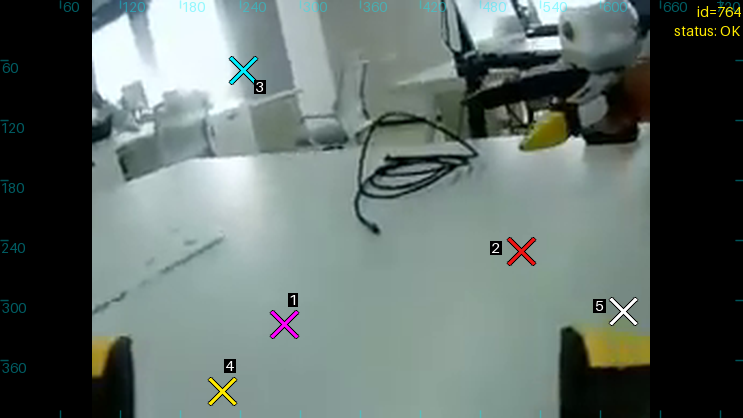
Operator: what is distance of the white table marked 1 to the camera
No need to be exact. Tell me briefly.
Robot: Estimated at 37 centimetres.
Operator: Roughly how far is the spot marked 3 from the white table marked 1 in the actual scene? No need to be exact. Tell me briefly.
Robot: roughly 481 centimetres
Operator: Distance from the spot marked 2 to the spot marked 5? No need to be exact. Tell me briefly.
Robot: roughly 14 centimetres
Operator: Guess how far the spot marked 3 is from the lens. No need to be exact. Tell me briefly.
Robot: It's 470 centimetres away.
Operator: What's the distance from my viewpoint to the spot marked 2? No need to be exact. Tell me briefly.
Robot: Estimated at 41 centimetres.
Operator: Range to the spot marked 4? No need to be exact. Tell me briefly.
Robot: Somewhere near 29 centimetres.
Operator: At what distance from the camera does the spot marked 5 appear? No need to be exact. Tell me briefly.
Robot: 29 centimetres or so.
